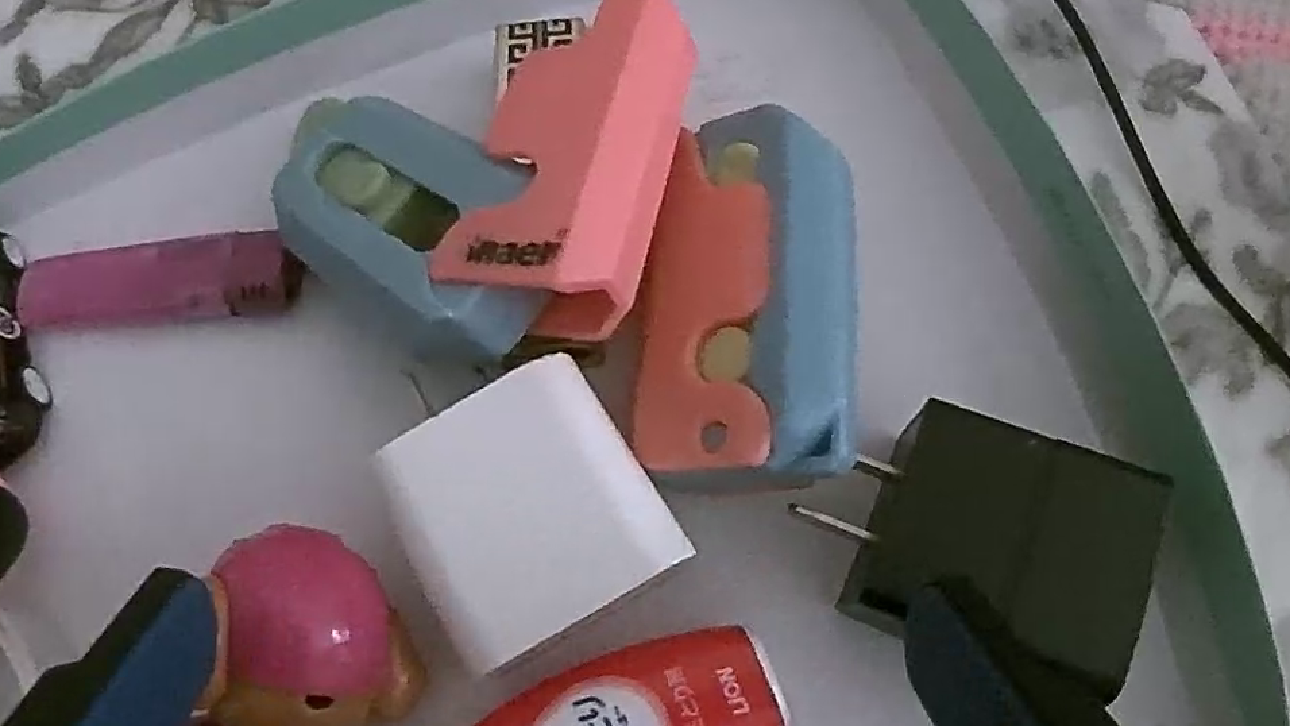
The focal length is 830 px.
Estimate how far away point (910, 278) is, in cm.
16.5
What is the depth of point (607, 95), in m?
0.140
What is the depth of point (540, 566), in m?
0.127
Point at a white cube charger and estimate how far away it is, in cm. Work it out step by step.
Location: (526, 512)
Endpoints: (459, 401), (586, 618)
Size in pixels = √((586 - 459)² + (618 - 401)²) = 251 px
Actual size ≈ 4.1 cm
Depth = focal length · actual size / size in pixels = 830 · 4.1 / 251 = 13.6 cm
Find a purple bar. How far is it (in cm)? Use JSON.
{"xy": [204, 274], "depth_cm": 17.5}
